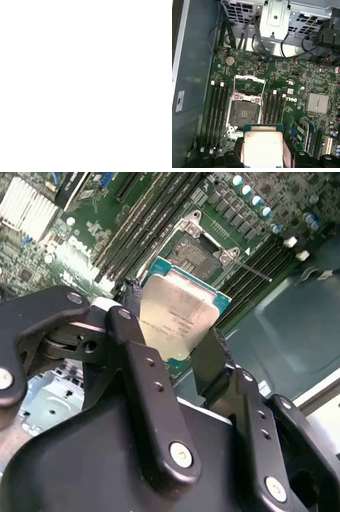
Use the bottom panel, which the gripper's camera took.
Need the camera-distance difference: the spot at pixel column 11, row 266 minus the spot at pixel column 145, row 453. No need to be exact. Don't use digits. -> twenty-two centimetres
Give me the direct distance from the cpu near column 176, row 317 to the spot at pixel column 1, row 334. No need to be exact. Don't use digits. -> nine centimetres
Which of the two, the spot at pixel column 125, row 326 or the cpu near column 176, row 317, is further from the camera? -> the cpu near column 176, row 317
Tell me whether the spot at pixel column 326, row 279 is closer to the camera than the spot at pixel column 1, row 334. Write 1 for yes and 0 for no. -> 0
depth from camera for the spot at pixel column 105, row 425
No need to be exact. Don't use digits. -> seven centimetres
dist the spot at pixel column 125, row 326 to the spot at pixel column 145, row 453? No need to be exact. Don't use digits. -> five centimetres
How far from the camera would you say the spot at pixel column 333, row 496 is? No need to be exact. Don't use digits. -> nine centimetres
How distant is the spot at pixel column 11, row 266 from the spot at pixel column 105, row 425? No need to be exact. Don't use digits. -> twenty-nine centimetres
